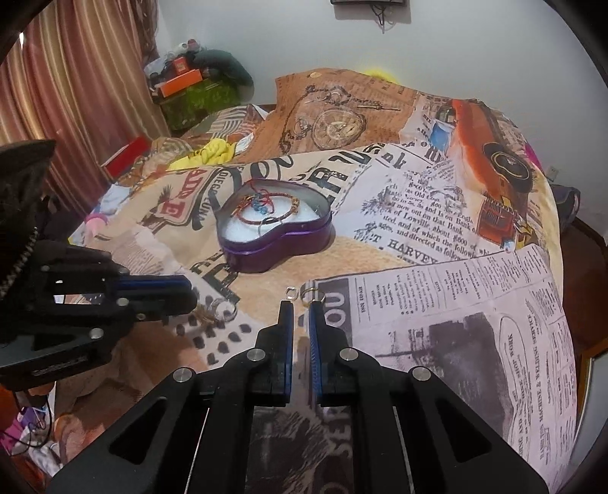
Question: From the tiny square silver link at (290,292) to the heart-shaped tin at (304,238): what is the 3D move in camera-relative left/right, up/down and forward/back?
1: 0.01 m to the right; 0.04 m up; 0.01 m forward
2: 0.01 m to the right; 0.04 m down; 0.01 m forward
Answer: 1: 0.01 m to the right; 0.04 m up; 0.01 m forward

Question: Is the heart-shaped tin at (304,238) too wide relative to a 0.052 m gripper opening?
1: Yes
2: No
Answer: 1: Yes

